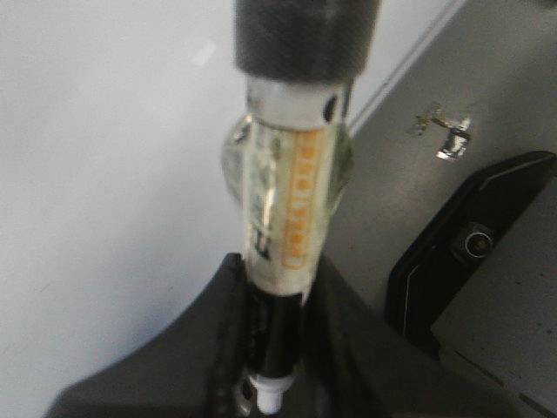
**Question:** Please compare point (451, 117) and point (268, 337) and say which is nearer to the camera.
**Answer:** Point (268, 337).

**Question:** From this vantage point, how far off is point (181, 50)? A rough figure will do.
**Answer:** 10 inches.

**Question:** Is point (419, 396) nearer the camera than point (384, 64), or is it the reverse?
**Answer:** Point (419, 396).

